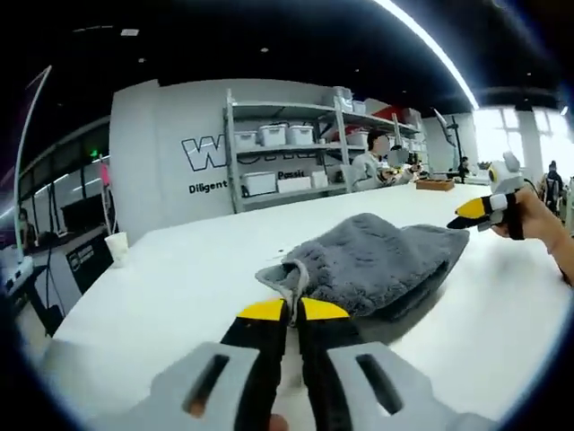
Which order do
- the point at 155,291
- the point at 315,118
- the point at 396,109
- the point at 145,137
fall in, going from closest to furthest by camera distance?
1. the point at 155,291
2. the point at 145,137
3. the point at 315,118
4. the point at 396,109

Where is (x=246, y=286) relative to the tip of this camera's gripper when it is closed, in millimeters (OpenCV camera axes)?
(-66, 59, 148)

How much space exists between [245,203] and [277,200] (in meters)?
0.688

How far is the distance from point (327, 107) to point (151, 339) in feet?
9.274

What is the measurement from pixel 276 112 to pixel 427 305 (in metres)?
2.670

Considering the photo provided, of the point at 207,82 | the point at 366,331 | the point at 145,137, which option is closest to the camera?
the point at 366,331

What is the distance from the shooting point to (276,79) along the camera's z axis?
2599 millimetres

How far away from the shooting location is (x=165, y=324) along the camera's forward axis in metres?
0.175

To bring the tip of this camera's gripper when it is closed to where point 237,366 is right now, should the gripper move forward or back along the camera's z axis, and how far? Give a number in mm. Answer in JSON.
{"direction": "back", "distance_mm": 67}

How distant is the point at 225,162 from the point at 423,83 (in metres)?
4.288

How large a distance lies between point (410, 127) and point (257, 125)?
3.430 metres

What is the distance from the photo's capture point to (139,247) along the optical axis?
511mm

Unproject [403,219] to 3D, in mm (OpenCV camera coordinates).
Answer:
(340, 12, 501)

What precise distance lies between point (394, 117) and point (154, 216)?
441.6 cm

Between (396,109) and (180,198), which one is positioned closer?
(180,198)

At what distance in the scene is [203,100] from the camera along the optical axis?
2.120m

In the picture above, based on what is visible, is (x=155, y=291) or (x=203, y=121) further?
(x=203, y=121)

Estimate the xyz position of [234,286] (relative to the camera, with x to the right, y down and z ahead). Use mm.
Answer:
(-87, 111, 272)

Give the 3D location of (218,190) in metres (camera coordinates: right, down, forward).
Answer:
(-0.984, -0.335, 2.439)

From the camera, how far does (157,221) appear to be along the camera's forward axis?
1962 mm

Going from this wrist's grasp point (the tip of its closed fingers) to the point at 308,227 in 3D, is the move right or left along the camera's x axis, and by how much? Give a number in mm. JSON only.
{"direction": "right", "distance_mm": 56}

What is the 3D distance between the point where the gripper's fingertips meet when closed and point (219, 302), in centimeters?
16.2

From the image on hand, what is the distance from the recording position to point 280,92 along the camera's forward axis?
8.594ft

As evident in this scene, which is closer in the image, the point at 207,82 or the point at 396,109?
the point at 207,82

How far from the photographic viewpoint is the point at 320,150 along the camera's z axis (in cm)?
293.0

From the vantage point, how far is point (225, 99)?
7.452ft

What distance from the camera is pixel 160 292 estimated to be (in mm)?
251
